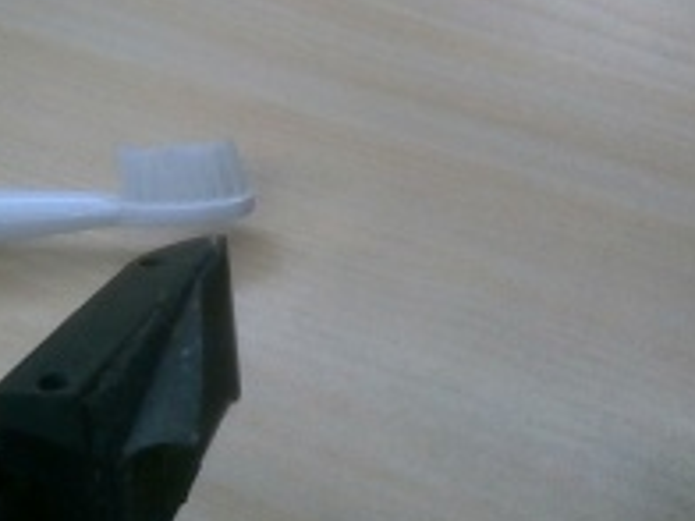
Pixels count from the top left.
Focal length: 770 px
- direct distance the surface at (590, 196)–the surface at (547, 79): 1.2in
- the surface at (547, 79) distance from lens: 6.5in
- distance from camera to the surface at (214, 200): 5.9in
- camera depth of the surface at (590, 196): 6.0in
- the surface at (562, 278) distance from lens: 5.7in
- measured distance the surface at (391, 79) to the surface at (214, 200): 2.0in
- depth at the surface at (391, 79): 6.8in
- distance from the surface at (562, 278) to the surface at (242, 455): 2.6in
